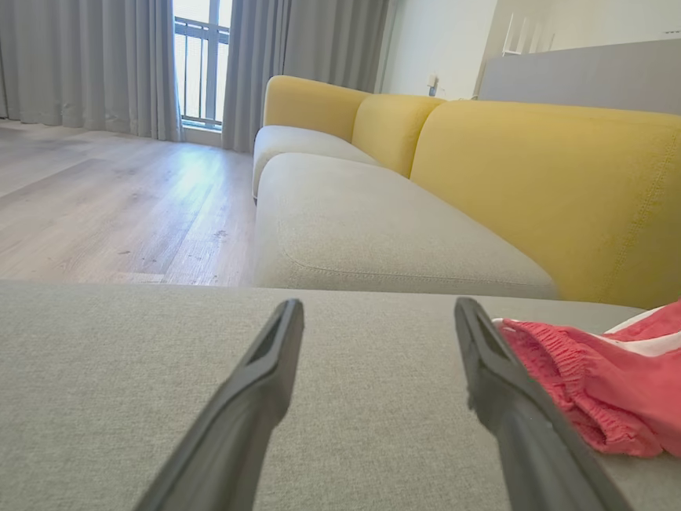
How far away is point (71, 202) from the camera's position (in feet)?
5.540

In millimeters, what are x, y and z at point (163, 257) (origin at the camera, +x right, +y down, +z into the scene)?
(-581, 10, 1322)

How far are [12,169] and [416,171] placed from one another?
193.6cm

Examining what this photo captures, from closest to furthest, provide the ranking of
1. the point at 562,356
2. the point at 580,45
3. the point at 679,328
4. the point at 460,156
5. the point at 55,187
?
the point at 562,356
the point at 679,328
the point at 460,156
the point at 580,45
the point at 55,187

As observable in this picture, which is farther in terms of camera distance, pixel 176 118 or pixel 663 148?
pixel 176 118

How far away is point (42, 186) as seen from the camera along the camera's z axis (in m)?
1.813

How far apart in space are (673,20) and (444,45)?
122.3 cm

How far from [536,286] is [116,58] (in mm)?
3658

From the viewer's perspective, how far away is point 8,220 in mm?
1405

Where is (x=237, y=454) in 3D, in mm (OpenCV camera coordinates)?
(-17, 33, 64)

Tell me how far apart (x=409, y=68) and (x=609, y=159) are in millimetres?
2321

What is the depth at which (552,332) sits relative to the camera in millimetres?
268

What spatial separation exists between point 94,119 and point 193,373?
12.401 feet

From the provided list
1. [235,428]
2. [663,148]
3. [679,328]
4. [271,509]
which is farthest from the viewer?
[663,148]

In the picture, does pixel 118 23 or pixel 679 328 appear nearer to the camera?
pixel 679 328

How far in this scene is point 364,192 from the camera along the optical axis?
3.231 ft

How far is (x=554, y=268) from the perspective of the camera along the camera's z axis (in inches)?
30.96

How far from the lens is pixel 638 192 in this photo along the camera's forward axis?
2.100 feet

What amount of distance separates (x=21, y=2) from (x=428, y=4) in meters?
2.922

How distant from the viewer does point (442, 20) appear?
226.3cm

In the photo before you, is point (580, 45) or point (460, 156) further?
point (580, 45)

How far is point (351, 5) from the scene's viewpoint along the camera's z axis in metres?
3.347

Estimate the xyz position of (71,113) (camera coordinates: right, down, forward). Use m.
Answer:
(-2.146, -1.132, 3.268)
